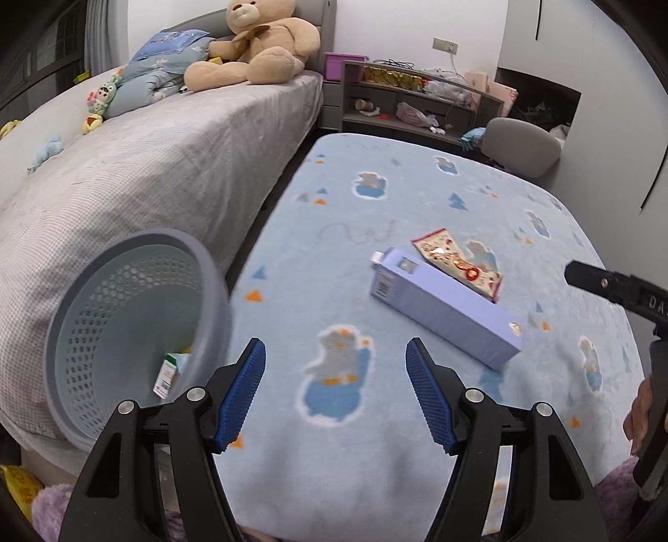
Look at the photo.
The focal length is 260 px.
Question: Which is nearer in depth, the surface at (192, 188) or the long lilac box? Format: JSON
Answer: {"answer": "long lilac box"}

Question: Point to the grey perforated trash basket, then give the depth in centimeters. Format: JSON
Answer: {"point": [125, 333], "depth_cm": 29.6}

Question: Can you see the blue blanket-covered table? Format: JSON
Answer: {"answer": true}

